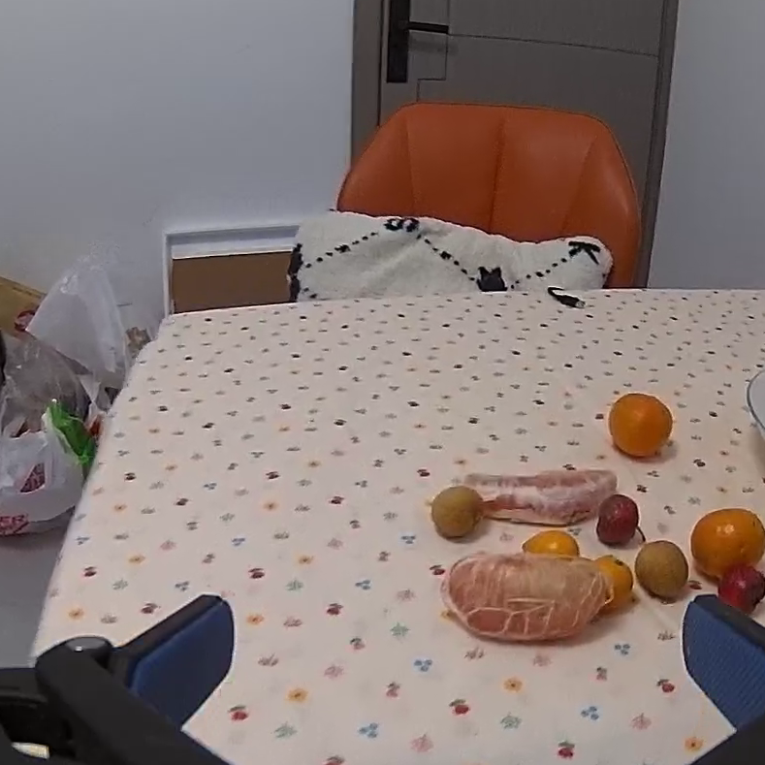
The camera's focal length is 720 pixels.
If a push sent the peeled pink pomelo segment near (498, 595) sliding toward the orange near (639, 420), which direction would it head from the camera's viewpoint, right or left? right
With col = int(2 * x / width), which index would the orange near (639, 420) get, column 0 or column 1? column 1
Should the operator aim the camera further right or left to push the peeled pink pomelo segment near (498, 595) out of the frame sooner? left
